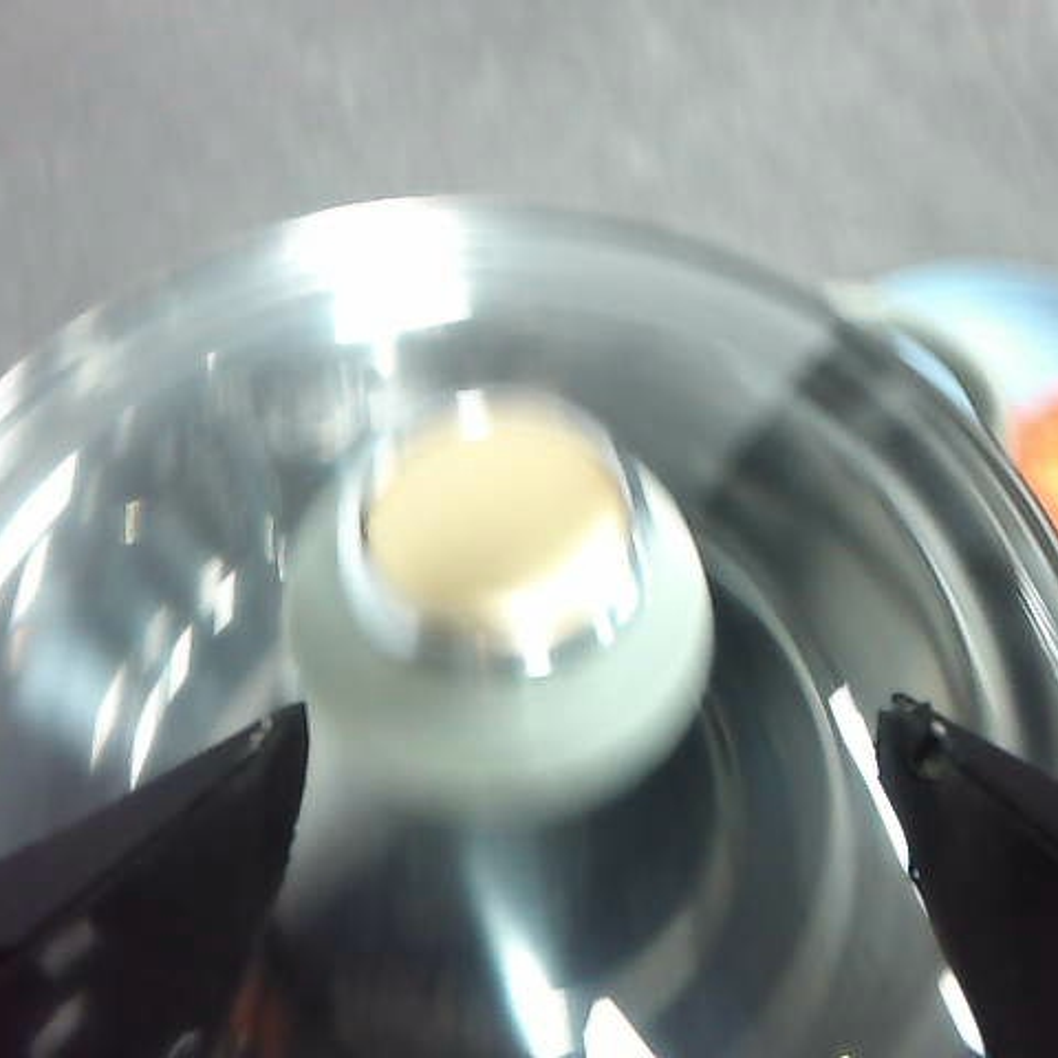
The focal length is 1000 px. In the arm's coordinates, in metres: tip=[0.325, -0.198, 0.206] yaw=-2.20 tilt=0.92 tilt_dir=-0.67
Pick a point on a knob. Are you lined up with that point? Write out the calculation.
Knob: at (505, 583)
Going straight down, the gripper lands at: (589, 797)
Offset right in the picture ≈ -0.013 m
Offset up in the picture ≈ 0.021 m
Picture right, in the arm's axes = (cos(yaw), sin(yaw)) = (cos(-2.20), sin(-2.20)) = (-0.589, -0.808)
Picture up, in the arm's axes = (-sin(yaw), cos(yaw)) = (0.808, -0.589)
Move = offset right × picture right + offset up × picture up = -0.013 × (-0.589, -0.808) + 0.021 × (0.808, -0.589) = (0.025, -0.002) m
New position = tip + move = (0.325, -0.198) + (0.025, -0.002) = (0.350, -0.200) m
Distance to move = √(0.025² + (-0.002)²) = 0.025 m
Lined up (within 0.02 m)? 0.025 ≥ 0.02, so no
